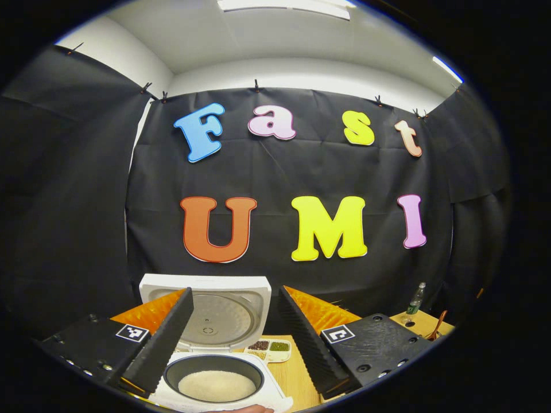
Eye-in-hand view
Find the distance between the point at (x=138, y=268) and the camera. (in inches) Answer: Around 24.0 inches.
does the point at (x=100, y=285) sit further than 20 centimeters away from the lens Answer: Yes.
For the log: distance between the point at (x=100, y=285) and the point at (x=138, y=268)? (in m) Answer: Around 0.218 meters.
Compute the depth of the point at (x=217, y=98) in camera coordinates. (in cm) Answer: Around 81.3 centimeters.
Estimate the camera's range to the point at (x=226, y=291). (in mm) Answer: Around 270 millimeters.
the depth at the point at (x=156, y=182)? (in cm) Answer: Around 69.5 centimeters.
